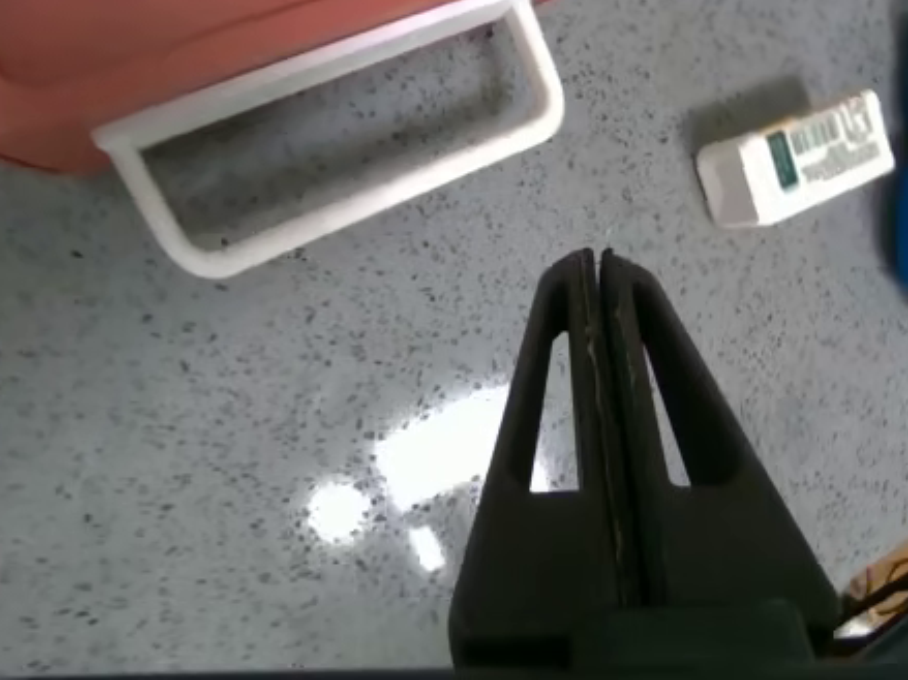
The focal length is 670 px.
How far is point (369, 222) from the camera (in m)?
0.271
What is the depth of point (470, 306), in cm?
29.0
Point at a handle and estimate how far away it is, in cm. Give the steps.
Position in the image: (348, 56)
Edge pixels: (140, 210), (552, 59)
Apparent span = √((552 − 140)² + (210 − 59)²) = 439 px
Real span ≈ 14.8 cm
Distance = focal length × real span ÷ apparent span = 670 × 14.8 ÷ 439 = 22.6 cm
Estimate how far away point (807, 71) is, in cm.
34.3
